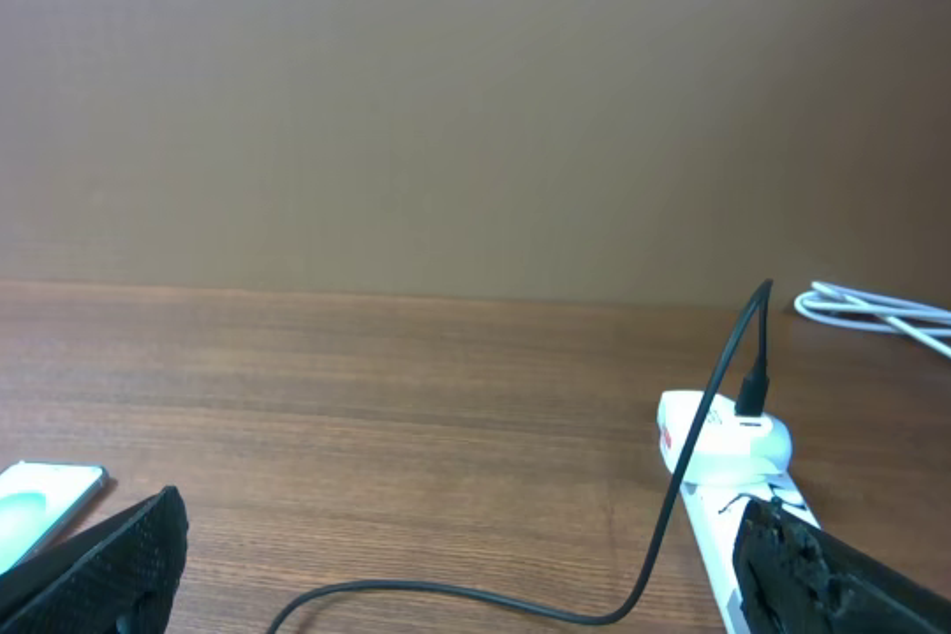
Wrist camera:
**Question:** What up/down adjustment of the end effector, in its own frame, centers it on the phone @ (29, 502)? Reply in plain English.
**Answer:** In the gripper's own frame, the vertical correction needed to align with the phone @ (29, 502) is 17.3 cm down.

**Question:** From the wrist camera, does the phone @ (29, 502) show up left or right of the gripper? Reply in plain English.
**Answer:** The side of the gripper that the phone @ (29, 502) is on is the left.

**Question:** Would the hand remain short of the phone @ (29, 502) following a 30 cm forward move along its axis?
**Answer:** No

